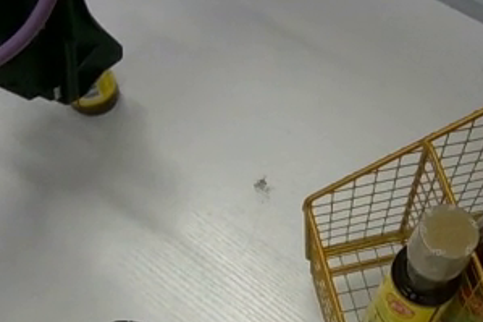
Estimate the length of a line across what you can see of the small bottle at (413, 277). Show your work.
Actual size ≈ 3.4 cm
Edge pixels: (392, 266), (451, 299)
Size in pixels = √((451 - 392)² + (299 - 266)²) = 68 px
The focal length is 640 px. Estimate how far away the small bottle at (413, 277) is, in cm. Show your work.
Depth = focal length · actual size / size in pixels = 640 · 3.4 / 68 = 32.0 cm
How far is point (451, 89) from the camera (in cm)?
55.4
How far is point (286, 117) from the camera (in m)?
0.541
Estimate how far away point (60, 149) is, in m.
0.525
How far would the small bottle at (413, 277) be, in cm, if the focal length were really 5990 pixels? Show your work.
Depth = focal length · actual size / size in pixels = 5990 · 3.4 / 68 = 299.5 cm
